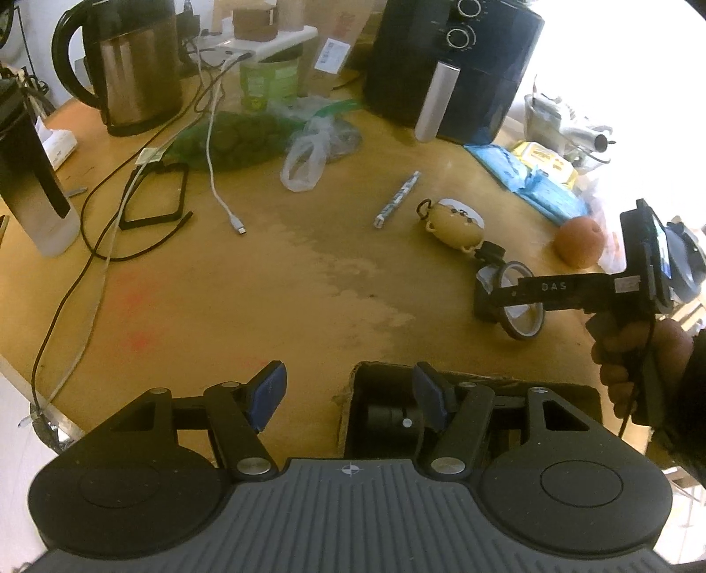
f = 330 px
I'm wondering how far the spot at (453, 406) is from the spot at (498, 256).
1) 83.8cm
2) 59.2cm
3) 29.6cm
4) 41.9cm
3
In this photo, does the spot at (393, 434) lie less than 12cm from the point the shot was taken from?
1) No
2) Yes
1
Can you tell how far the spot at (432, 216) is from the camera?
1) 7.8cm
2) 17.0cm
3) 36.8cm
3
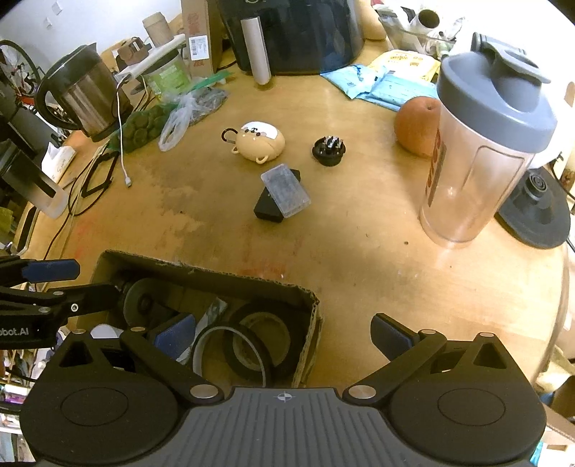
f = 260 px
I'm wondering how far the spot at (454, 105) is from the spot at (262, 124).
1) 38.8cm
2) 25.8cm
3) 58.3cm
2
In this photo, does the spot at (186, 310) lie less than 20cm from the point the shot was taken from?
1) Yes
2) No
2
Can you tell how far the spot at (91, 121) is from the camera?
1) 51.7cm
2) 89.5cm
1
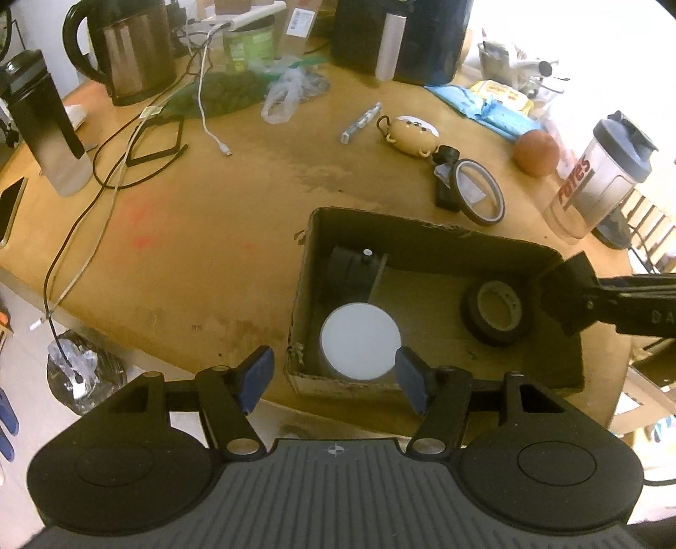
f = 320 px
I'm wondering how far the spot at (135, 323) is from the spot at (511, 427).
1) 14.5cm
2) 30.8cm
2
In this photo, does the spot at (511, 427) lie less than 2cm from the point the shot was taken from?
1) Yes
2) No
2
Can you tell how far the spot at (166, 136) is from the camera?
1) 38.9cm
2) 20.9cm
1
